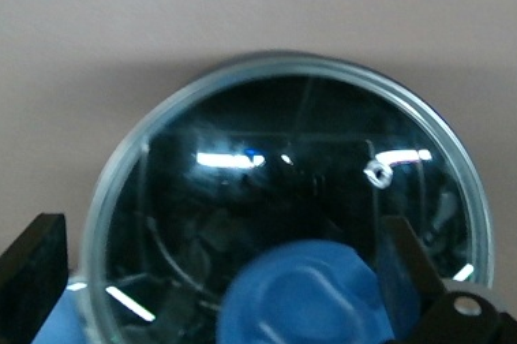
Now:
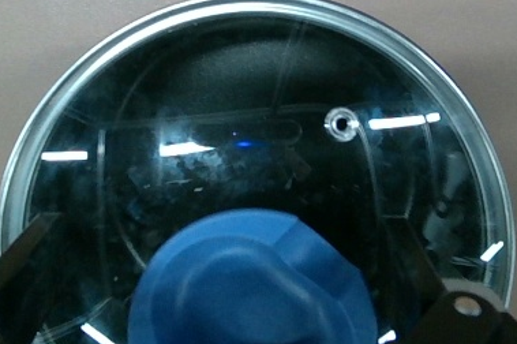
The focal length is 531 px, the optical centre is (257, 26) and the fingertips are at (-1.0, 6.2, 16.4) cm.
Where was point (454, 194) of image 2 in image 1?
[442, 228]
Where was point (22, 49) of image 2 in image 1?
[84, 58]
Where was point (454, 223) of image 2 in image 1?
[437, 250]
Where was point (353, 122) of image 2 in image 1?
[386, 172]
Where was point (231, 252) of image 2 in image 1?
[296, 269]
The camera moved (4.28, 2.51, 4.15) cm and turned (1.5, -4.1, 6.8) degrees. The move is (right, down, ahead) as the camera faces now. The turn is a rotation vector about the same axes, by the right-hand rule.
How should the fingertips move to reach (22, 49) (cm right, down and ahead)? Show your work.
Match in image 1: (84, 58)
Lens distortion: small
Corrected for the turn = (84, 58) rotated by (-1.5, 4.1, -6.8) degrees = (130, 89)
Parallax in x = 130 − 22 = 108 px
Pixels from centre = 130 − 257 = -127 px
Depth = (focal length × move right − pixels from centre × move ahead) / parallax = (531 × 4.28 − (-127) × 4.15) / 108 = (2272.68 − (-527.05)) / 108 = 2799.73 / 108 = 25.9 cm
Right of the camera ≈ -11.6 cm
Down from the camera ≈ 1.2 cm
Offset = (right, down, depth) − fingertips = (-11.6, 1.2, 25.9) − (-1.0, 6.2, 16.4) = (-10.6, -5.0, 9.5) cm
Is that point where the fingertips would close? no
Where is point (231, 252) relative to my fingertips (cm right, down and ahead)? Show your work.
Match in image 1: (296, 269)
Lens distortion: small
Corrected for the turn = (296, 269) rotated by (-1.5, 4.1, -6.8) degrees = (365, 280)
Parallax in x = 365 − 231 = 134 px
Pixels from centre = 365 − 257 = 108 px
Depth = (focal length × move right − pixels from centre × move ahead) / parallax = (531 × 4.28 − 108 × 4.15) / 134 = (2272.68 − 448.2) / 134 = 1824.48 / 134 = 13.6 cm
Right of the camera = (x − centre x) × depth / focal length = (231 − 257) × 13.6 / 531 = -0.7 cm
Down from the camera = (y − centre y) × depth / focal length = (252 − 26) × 13.6 / 531 = 5.8 cm
Offset = (right, down, depth) − fingertips = (-0.7, 5.8, 13.6) − (-1.0, 6.2, 16.4) = (0.3, -0.4, -2.8) cm
Is that point where the fingertips would close? maybe
